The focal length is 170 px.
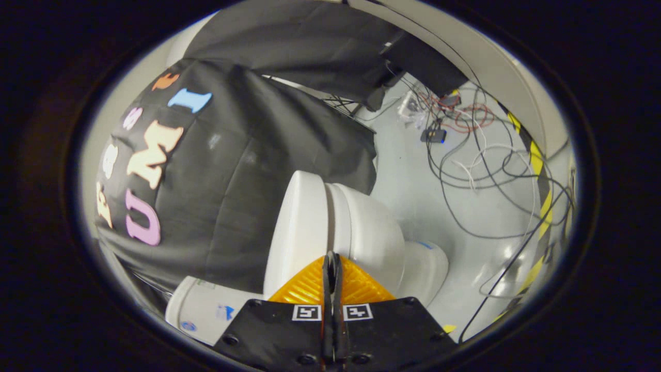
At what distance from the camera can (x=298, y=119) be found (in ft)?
2.524

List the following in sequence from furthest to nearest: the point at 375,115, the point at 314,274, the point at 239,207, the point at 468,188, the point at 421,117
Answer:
the point at 375,115 > the point at 239,207 > the point at 421,117 > the point at 468,188 > the point at 314,274

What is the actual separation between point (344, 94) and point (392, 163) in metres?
0.613

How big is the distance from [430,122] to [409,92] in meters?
0.232

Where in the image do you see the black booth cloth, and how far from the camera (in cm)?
(232,170), 63.1 cm

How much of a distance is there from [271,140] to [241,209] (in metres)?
0.384

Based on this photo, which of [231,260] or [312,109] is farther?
[312,109]

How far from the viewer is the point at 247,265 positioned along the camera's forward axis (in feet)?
2.109

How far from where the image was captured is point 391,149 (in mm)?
758

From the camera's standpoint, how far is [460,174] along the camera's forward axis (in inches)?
15.04

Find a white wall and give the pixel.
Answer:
(496,67)

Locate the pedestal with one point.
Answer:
(426,268)

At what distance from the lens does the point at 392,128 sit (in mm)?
792

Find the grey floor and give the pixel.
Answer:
(408, 175)

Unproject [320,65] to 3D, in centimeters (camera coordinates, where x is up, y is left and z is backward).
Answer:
(82.3, 7.4, -69.3)

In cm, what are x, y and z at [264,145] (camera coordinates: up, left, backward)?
(24.5, 31.9, -69.9)

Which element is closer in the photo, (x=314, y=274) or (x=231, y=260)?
(x=314, y=274)

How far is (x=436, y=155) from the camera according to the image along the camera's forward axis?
486mm

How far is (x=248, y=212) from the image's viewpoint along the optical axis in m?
0.660

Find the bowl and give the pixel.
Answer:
[372,227]

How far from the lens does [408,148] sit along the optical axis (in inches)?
25.39

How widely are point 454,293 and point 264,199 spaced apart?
2.557 feet

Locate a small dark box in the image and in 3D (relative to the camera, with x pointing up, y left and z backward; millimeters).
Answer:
(434,135), at (230, -351, -489)
